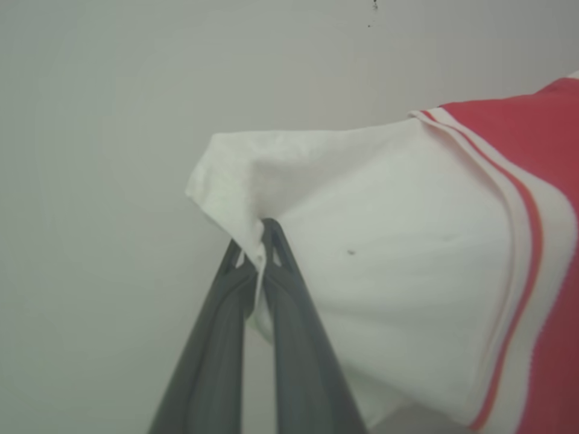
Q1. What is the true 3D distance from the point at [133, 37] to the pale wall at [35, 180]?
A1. My estimate is 17.6 centimeters.

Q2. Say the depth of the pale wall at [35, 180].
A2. 27.7 centimeters, roughly.

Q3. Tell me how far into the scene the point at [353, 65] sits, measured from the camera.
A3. About 34.1 centimeters from the camera.

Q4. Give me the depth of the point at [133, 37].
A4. Somewhere near 27.7 centimeters.

